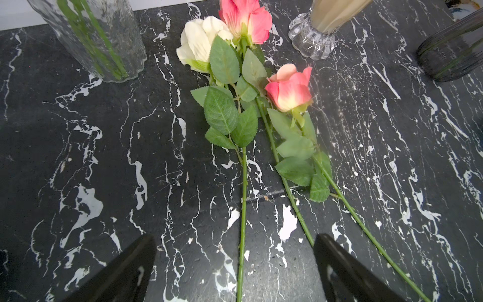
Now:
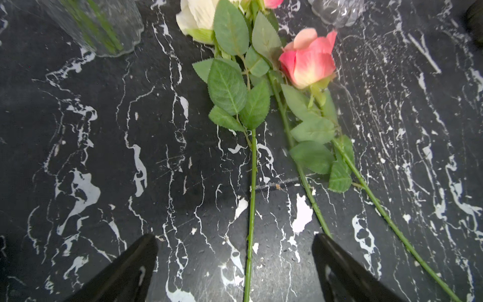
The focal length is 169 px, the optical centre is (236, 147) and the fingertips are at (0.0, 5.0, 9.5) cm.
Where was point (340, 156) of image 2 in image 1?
[319, 170]
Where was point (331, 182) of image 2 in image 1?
[311, 193]
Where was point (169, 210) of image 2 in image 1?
[167, 221]
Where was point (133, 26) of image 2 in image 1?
[138, 57]
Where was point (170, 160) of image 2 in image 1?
[168, 175]
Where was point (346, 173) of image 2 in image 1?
[324, 185]
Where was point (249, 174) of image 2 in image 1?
[241, 187]
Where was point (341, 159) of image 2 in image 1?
[320, 173]
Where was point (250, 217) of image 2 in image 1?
[242, 227]
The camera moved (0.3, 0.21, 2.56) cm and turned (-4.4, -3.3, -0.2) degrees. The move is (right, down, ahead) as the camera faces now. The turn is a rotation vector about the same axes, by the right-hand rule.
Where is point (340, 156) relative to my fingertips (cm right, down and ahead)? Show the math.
Match in image 1: (319, 170)
Lens distortion: small
With the camera's turn undone = (319, 170) rotated by (4.4, 3.3, 0.2) degrees = (331, 158)
Parallax in x = 331 − 340 = -9 px, too small to triangulate
Estimated depth ≈ 20.9 cm
Right of the camera = (x − centre x) × depth / focal length = (340 − 236) × 20.9 / 169 = 12.9 cm
Down from the camera = (y − centre y) × depth / focal length = (156 − 147) × 20.9 / 169 = 1.1 cm
Offset = (right, down, depth) − fingertips = (12.9, 1.1, 20.9) − (0.0, 5.0, 9.5) = (12.9, -3.9, 11.4) cm
Is that point where the fingertips would close? no
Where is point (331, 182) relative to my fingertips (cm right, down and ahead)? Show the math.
Match in image 1: (311, 193)
Lens distortion: small, but non-square pixels can throw off triangulation
Estimated depth ≈ 19.0 cm
Right of the camera ≈ 10.7 cm
Down from the camera ≈ 3.7 cm
Offset = (right, down, depth) − fingertips = (10.7, 3.7, 19.0) − (0.0, 5.0, 9.5) = (10.7, -1.3, 9.5) cm
Is that point where the fingertips would close? no
